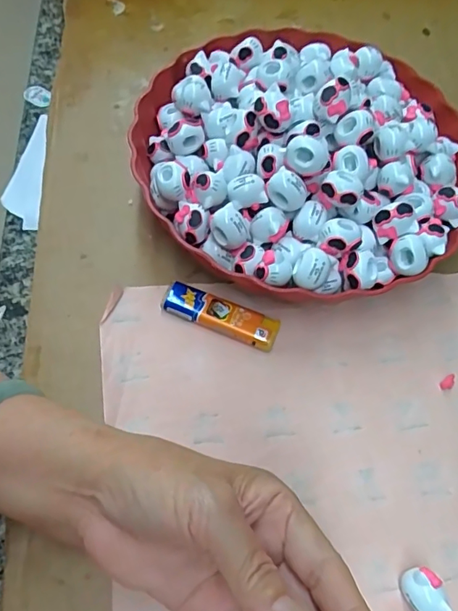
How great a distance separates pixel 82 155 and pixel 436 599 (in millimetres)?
385

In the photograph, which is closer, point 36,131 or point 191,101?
point 191,101

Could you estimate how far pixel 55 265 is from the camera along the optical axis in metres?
0.352

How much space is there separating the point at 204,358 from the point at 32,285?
0.436 feet

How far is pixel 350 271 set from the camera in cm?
30.5

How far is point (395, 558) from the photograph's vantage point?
0.275 m

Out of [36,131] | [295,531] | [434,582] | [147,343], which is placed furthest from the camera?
[36,131]

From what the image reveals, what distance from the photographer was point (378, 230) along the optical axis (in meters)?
0.319

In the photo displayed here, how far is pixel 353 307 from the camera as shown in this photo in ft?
1.160

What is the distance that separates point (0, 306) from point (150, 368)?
0.116 metres

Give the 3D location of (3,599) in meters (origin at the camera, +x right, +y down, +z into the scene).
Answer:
(-0.121, 0.157, 0.247)

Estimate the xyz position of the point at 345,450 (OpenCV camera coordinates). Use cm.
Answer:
(7.3, 9.1, 30.2)

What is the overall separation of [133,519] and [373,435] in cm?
17.4

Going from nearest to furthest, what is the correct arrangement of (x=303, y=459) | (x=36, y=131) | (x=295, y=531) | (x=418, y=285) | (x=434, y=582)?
(x=295, y=531)
(x=434, y=582)
(x=303, y=459)
(x=418, y=285)
(x=36, y=131)

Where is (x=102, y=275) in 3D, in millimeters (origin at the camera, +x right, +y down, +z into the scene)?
(-89, -20, 345)

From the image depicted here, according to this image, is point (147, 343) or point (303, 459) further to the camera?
point (147, 343)

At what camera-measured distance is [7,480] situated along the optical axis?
8.53 inches

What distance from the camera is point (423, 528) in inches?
11.22

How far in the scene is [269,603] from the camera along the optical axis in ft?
0.565

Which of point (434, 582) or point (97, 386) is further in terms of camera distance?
point (97, 386)

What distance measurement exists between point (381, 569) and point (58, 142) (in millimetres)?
385

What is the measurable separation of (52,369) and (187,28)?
36.0cm

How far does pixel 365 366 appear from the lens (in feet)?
1.093
